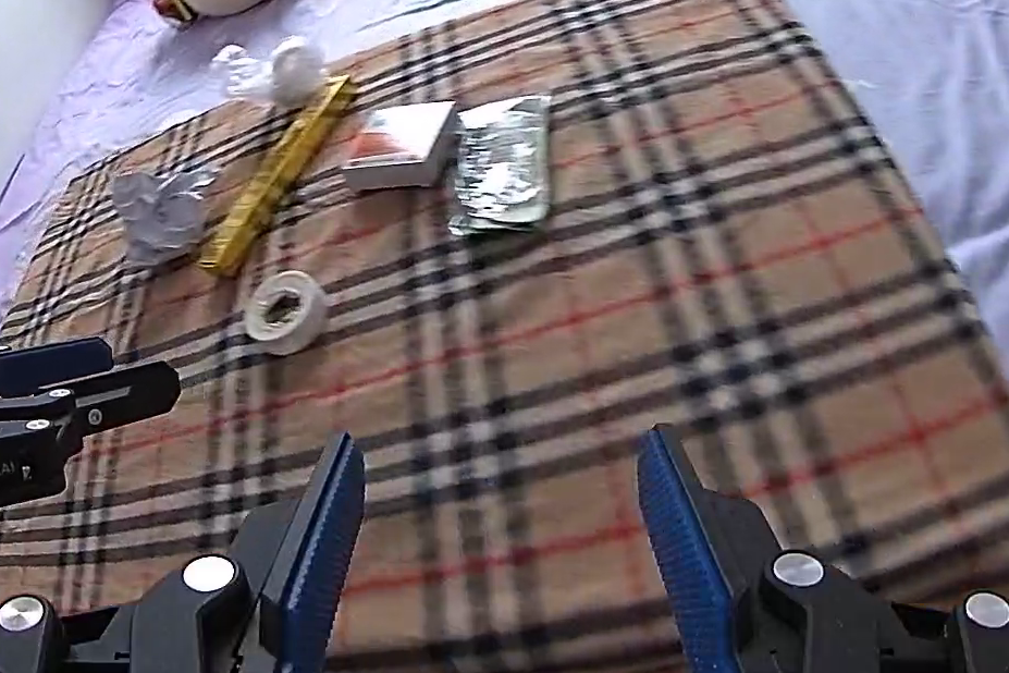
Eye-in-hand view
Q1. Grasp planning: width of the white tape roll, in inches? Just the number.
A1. 1.5

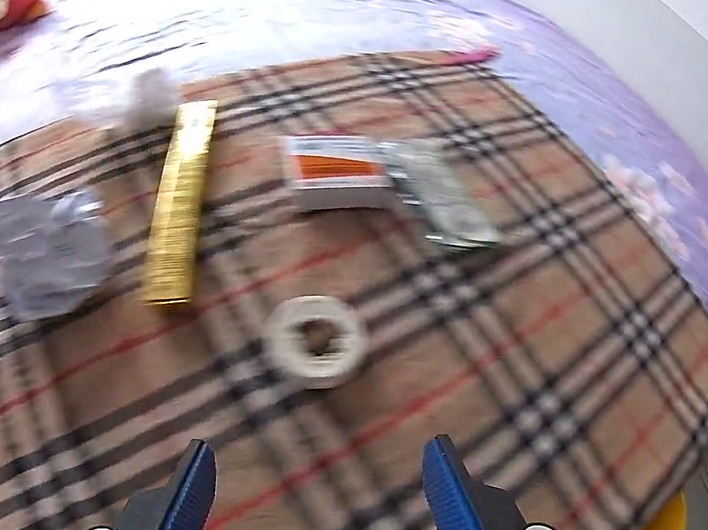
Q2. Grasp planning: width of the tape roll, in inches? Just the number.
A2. 1.7

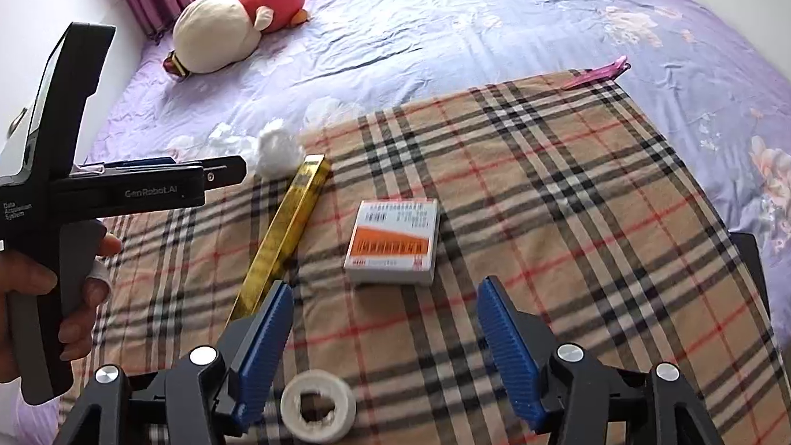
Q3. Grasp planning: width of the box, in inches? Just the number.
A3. 2.0

